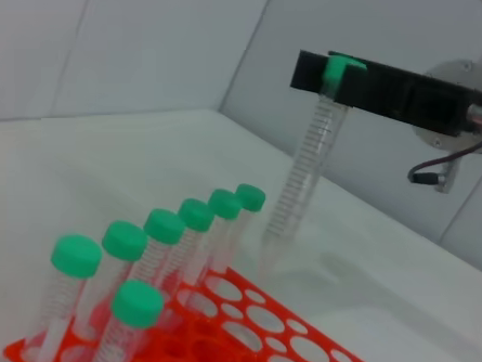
Q: Edge to edge, how wide is the green cap at pixel [76, 256]? Use centimeters.
A: I'd say 2.1 centimeters.
Q: The green cap at pixel [76, 256] is how far from the camera? Use centimeters.
A: Around 29.1 centimeters.
